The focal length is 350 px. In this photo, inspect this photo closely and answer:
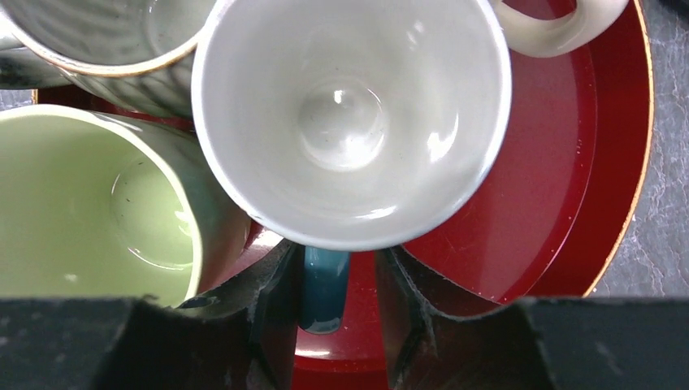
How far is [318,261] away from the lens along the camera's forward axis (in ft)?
0.378

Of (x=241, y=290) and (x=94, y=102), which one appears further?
(x=94, y=102)

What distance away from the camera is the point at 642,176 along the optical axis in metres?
0.178

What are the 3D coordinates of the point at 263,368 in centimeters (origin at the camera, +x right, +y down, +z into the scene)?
(-1.6, 3.5, 7.1)

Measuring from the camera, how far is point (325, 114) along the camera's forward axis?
15.2 cm

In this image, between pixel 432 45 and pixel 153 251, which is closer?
pixel 432 45

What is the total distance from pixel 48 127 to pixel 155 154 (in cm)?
3.9

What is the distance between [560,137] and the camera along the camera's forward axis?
0.199 m

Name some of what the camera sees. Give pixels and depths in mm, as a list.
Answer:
- blue handle (325, 292): 119 mm

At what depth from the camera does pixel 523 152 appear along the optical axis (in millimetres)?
199

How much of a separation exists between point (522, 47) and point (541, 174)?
0.249 feet

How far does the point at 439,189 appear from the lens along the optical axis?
0.102 meters

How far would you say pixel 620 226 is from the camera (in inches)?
7.18

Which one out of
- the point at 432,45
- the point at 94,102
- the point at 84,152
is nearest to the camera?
the point at 432,45

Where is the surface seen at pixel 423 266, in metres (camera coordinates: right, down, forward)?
(0.023, 0.020, 0.100)

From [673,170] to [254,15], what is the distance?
250 mm

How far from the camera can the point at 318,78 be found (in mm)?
138

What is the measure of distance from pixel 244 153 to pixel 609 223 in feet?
0.635
